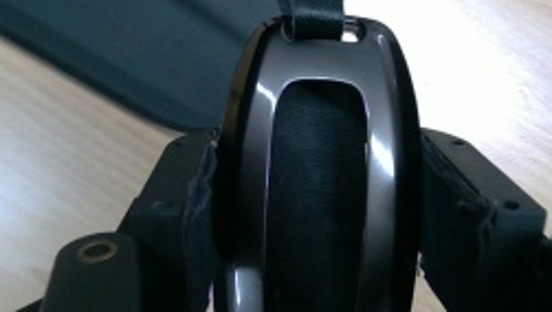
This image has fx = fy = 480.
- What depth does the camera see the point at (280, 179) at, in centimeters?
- 8.3 cm
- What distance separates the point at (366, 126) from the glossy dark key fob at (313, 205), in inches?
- 0.6 in
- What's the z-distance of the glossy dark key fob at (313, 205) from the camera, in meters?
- 0.084 m
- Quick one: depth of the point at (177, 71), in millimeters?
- 318 mm
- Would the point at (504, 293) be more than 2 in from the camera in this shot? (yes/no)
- yes
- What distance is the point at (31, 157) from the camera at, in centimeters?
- 32.4 cm
